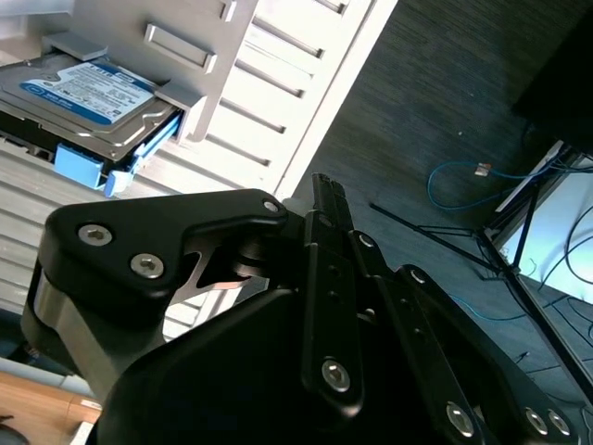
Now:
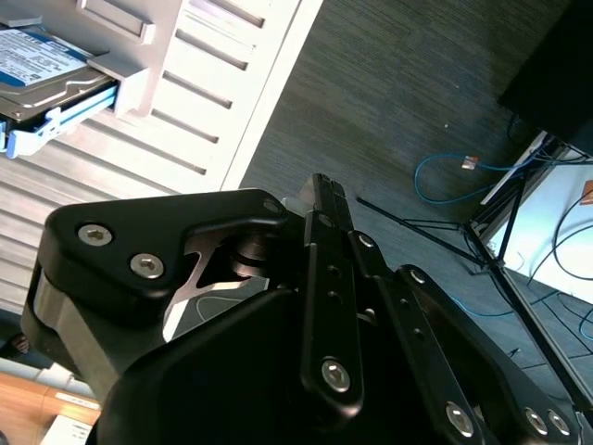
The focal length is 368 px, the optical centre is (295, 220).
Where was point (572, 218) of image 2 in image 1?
[584, 224]
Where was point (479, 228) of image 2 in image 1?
[491, 234]
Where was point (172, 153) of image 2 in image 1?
[223, 175]
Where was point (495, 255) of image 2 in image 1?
[509, 261]
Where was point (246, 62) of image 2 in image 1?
[301, 90]
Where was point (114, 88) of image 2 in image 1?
[178, 117]
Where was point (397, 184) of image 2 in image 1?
[410, 190]
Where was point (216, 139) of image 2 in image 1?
[267, 162]
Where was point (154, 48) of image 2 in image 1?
[214, 77]
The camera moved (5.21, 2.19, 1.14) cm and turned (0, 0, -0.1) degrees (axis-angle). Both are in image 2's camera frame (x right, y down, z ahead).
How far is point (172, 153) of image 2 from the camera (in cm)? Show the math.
Same point in image 1: (223, 175)
Lens distortion: small
Corrected for the turn = (223, 175) rotated by (0, 0, 0.1) degrees = (223, 175)
Shift in x = 223 - 172 = 51 px
Pixels from centre = 223 - 295 = -72 px
Depth = (focal length · move right - pixels from centre · move ahead) / shift = (368 · 5.21 - (-72) · 1.14) / 51 = (1917.28 - (-82.08)) / 51 = 1999.36 / 51 = 39.2 cm
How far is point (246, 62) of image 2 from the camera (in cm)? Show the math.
Same point in image 1: (301, 90)
Lens distortion: small
Corrected for the turn = (301, 90) rotated by (0, 0, 0.1) degrees = (301, 90)
Shift in x = 301 - 246 = 55 px
Pixels from centre = 301 - 295 = 6 px
Depth = (focal length · move right - pixels from centre · move ahead) / shift = (368 · 5.21 - 6 · 1.14) / 55 = (1917.28 - 6.84) / 55 = 1910.44 / 55 = 34.7 cm
